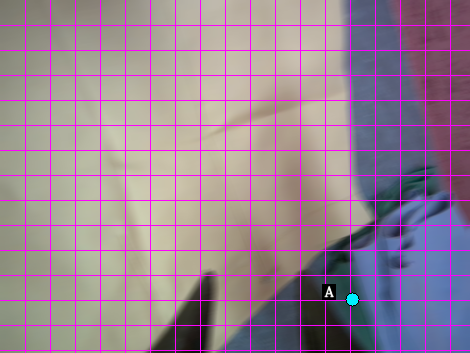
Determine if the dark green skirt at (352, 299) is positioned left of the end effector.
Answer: No
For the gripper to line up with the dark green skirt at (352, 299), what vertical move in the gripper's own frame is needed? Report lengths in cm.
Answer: Down by 15.6 centimeters
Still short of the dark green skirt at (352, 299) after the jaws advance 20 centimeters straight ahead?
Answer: No
